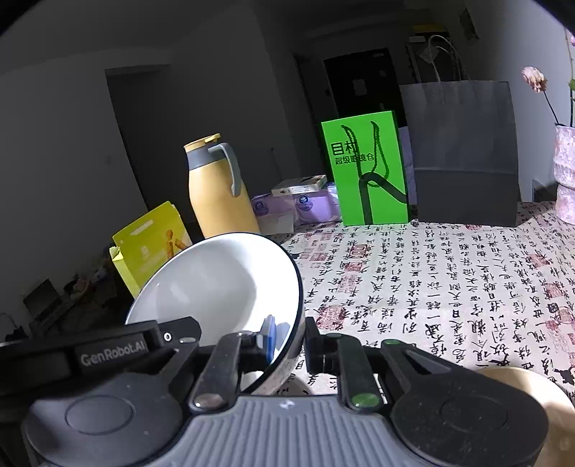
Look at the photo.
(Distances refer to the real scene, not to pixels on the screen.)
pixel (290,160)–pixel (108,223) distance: 2071 millimetres
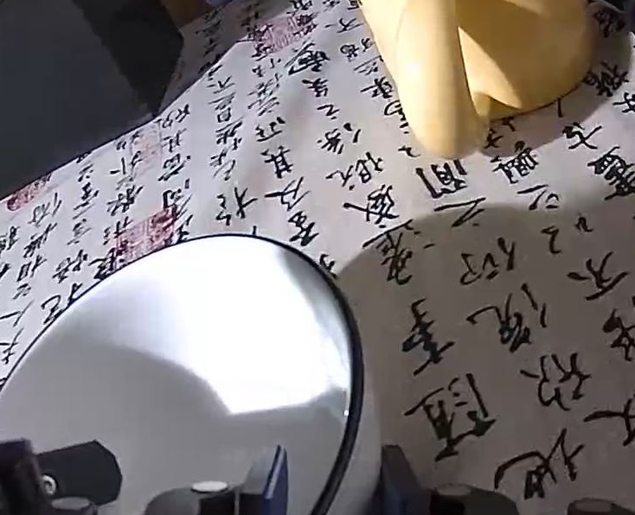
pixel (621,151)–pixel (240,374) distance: 160 millimetres
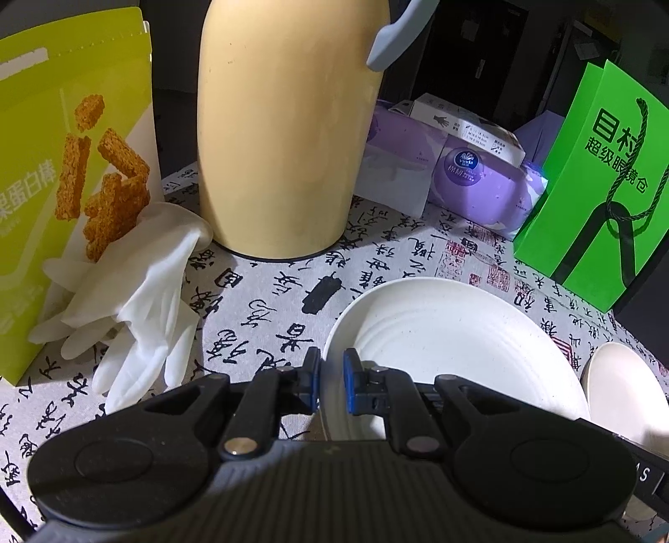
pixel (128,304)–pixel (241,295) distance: 89 millimetres
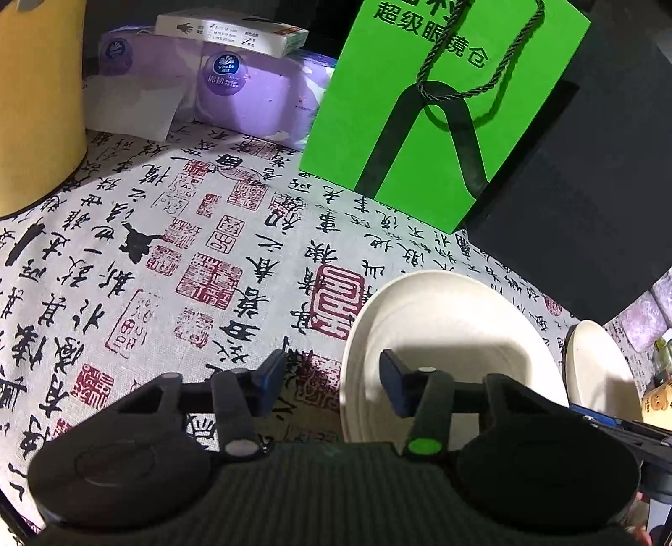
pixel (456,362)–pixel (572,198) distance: 214 millimetres
